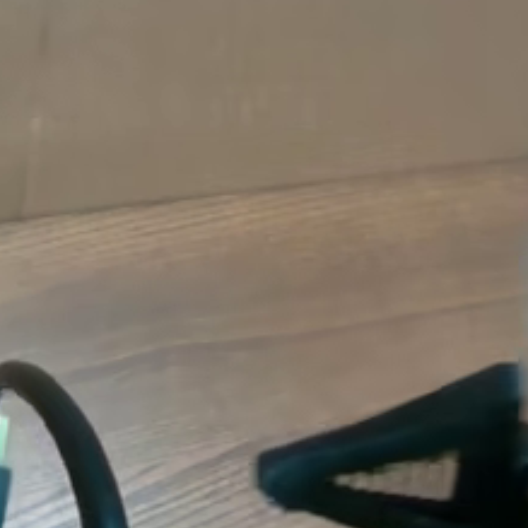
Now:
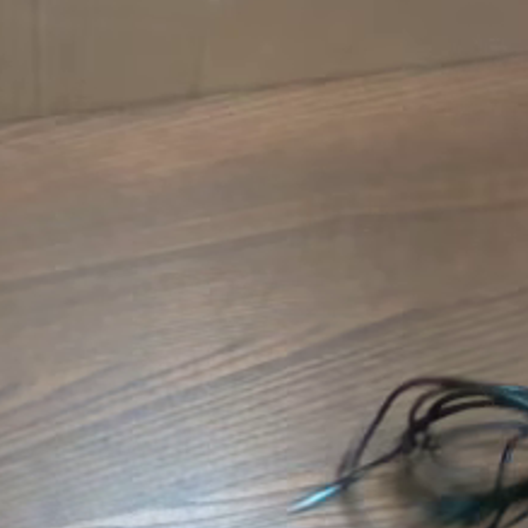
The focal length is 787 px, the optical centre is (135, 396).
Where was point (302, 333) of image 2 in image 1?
[133, 475]
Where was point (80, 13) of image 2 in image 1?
out of view
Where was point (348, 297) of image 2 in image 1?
[179, 433]
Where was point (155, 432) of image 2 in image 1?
out of view
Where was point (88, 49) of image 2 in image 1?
out of view
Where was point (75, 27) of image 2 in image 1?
out of view
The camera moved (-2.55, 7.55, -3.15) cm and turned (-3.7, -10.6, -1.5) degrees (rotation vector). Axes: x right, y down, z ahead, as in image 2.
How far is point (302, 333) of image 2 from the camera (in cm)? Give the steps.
Match in image 1: (133, 475)
Lens distortion: small
With the camera's turn undone = (133, 475) rotated by (3.7, 10.6, 1.5) degrees = (278, 427)
Parallax in y = 427 - 333 = 94 px
Pixels from centre = 427 - 396 = 31 px
Depth = (focal length * move down - pixels from centre * move ahead) / parallax = (787 * 7.55 - 31 * (-3.15)) / 94 = (5941.85 - (-97.65)) / 94 = 6039.5 / 94 = 64.2 cm
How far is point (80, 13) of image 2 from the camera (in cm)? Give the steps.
Match in image 1: out of view, so can't triangulate
Depth by eye: about 62.9 cm
